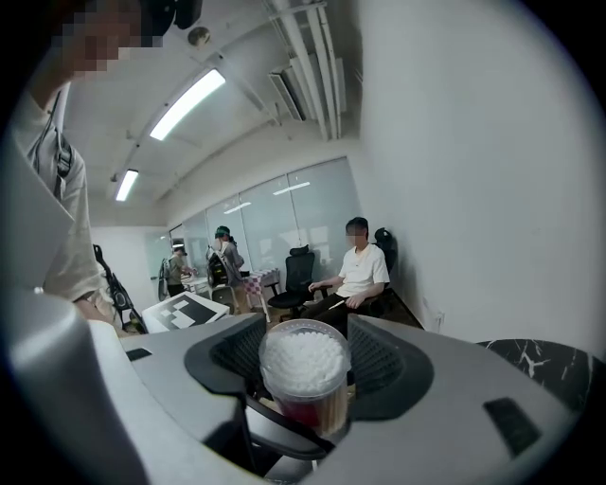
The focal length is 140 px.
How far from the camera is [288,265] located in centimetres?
236.1

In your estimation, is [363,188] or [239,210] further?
[239,210]

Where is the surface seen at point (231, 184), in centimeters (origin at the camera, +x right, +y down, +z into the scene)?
(-167.6, -138.7, 291.2)

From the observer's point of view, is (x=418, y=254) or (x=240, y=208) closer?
(x=418, y=254)

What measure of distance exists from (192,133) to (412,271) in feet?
14.174

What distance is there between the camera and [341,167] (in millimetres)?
2329

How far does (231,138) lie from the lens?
2523 mm

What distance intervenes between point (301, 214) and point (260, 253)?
1.159m

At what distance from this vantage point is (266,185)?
2.711 meters

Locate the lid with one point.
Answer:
(306, 353)

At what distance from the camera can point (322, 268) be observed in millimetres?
2587

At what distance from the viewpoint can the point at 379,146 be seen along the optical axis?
1438 millimetres

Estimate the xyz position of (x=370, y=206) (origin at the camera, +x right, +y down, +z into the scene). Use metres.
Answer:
(1.118, -0.663, 2.262)

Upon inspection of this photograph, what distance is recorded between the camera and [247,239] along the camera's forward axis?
2.932 m

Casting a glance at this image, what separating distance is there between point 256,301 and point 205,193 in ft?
9.721

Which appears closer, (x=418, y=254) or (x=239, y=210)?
(x=418, y=254)

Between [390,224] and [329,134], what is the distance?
194.5cm

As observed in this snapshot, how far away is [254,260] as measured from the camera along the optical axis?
2.933 meters
